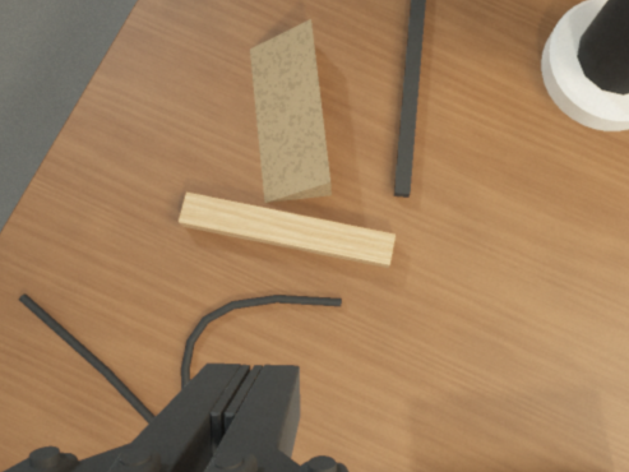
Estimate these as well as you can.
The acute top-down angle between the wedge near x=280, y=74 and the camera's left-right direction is 84°.
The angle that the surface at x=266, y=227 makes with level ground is 0°.
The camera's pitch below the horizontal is 78°.
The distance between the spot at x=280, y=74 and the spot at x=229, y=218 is 4.0 inches.
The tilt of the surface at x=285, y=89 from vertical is 55°.
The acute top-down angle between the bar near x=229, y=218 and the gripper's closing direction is 10°.
